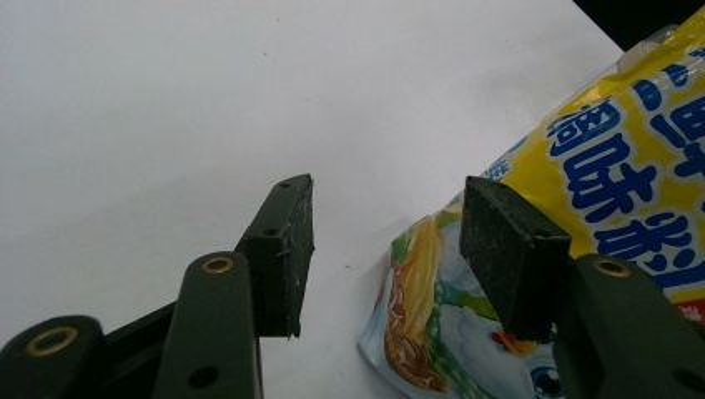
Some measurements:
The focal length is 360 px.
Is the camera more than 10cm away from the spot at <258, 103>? yes
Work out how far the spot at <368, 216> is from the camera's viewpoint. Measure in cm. 21.1cm
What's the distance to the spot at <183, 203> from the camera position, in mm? 172mm
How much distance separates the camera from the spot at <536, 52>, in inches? 15.9in
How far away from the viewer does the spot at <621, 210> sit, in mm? 99mm
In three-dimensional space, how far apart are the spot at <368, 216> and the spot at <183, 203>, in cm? 9.8cm
